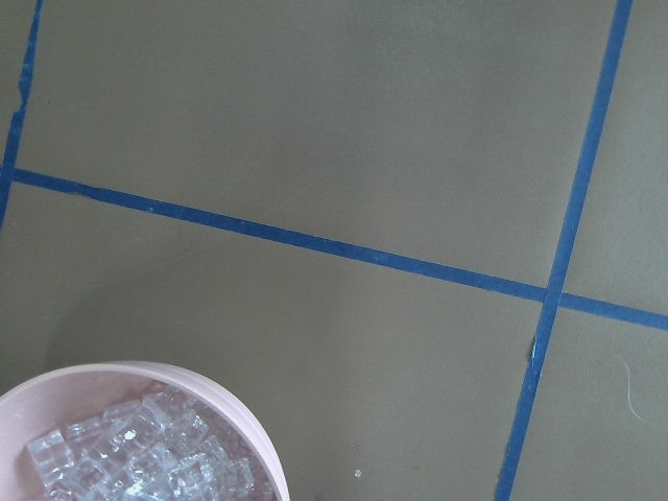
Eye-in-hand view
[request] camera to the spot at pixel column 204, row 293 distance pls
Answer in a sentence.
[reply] It's about 349 mm away.
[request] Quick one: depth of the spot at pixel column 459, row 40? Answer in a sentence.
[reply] The camera is 334 mm from the spot at pixel column 459, row 40.
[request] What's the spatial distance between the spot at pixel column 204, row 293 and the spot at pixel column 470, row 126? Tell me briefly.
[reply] About 222 mm.
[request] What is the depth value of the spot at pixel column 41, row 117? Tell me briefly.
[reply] Roughly 354 mm.
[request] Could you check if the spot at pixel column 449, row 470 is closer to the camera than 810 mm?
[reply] yes
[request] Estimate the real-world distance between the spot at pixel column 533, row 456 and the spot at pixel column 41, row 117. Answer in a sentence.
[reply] It's about 431 mm.
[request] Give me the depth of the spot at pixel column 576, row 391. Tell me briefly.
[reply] About 334 mm.
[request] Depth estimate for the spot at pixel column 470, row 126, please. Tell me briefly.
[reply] About 335 mm from the camera.
